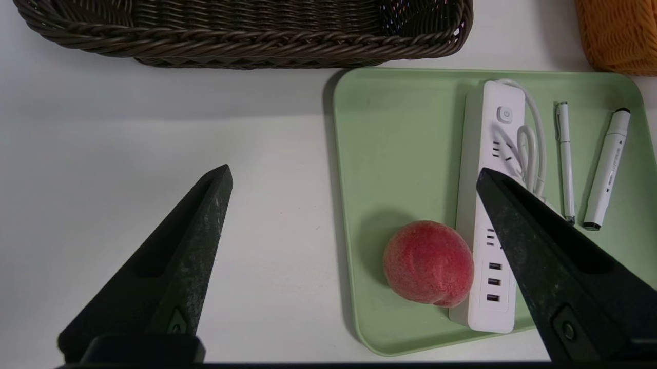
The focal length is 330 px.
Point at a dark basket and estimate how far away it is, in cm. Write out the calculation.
Position in the image: (246, 35)
Edge pixels: (40, 35), (468, 35)
Apparent size = 468 - 40 = 428 px
Real size ≈ 27.6 cm
Depth = focal length * real size / apparent size = 330 * 27.6 / 428 = 21.3 cm
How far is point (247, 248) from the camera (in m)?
0.287
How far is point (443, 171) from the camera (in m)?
0.335
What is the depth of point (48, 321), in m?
0.250
